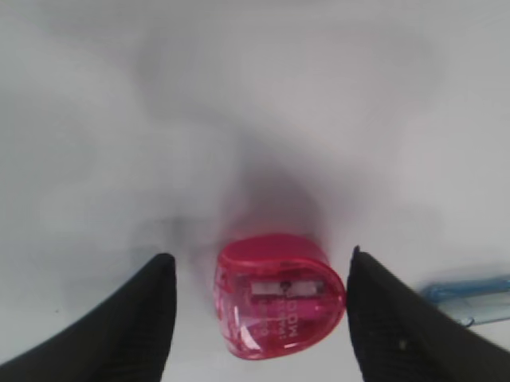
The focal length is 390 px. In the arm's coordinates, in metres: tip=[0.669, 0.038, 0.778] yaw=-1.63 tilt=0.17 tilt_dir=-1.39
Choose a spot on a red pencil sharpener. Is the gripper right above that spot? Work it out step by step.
Red pencil sharpener: pixel (280, 298)
Going straight down, the gripper lands at: (263, 280)
Offset right in the picture ≈ 0.004 m
Offset up in the picture ≈ -0.003 m
Picture right, in the arm's axes = (cos(yaw), sin(yaw)) = (cos(-1.63), sin(-1.63)) = (-0.059, -0.998)
Picture up, in the arm's axes = (-sin(yaw), cos(yaw)) = (0.998, -0.059)
Move = offset right * picture right + offset up * picture up = 0.004 * (-0.059, -0.998) + (-0.003) * (0.998, -0.059) = (-0.003, -0.004) m
Goal = tip + move = (0.669, 0.038) + (-0.003, -0.004) = (0.666, 0.034) m
Distance to move = sqrt((-0.003)^2 + (-0.004)^2) = 0.005 m
Lined up (within 0.02 m)? 0.005 < 0.02, so yes
